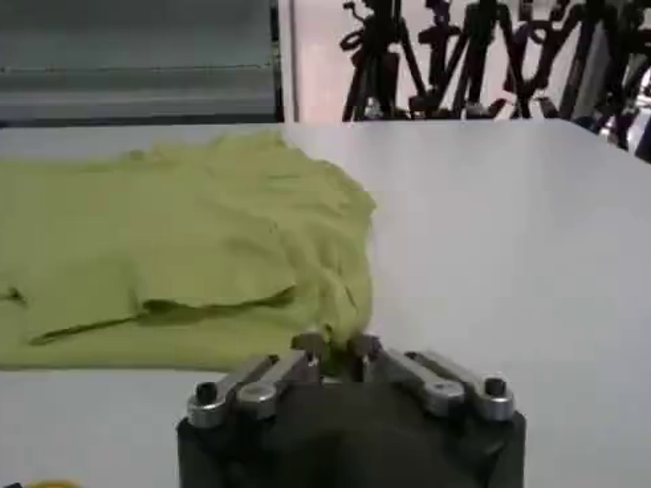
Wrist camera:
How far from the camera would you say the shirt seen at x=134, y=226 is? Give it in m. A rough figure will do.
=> Approximately 0.34 m
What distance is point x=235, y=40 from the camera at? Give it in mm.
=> Approximately 1289 mm
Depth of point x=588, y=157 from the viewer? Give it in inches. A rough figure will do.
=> Approximately 19 in
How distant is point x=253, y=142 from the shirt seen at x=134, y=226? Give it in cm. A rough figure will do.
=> Approximately 20 cm
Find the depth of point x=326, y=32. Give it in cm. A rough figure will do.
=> Approximately 131 cm
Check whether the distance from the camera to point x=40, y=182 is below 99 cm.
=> Yes
